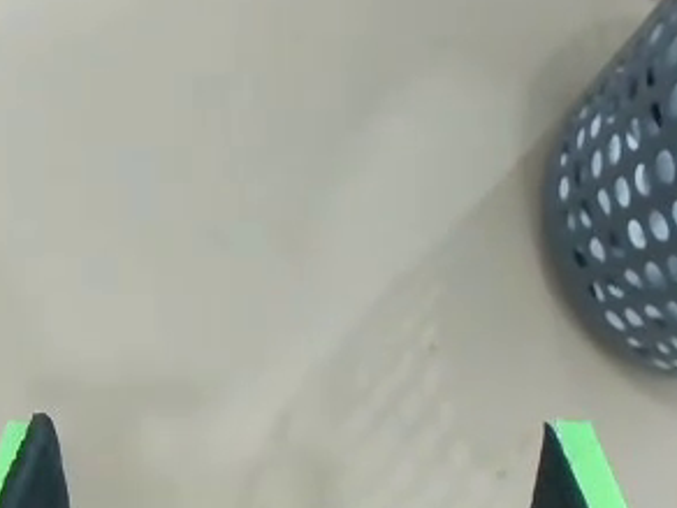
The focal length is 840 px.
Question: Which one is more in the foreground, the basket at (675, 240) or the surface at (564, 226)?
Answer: The basket at (675, 240).

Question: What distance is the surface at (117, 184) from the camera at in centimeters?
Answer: 43.3 cm.

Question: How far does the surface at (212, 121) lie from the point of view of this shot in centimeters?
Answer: 45.4 cm.

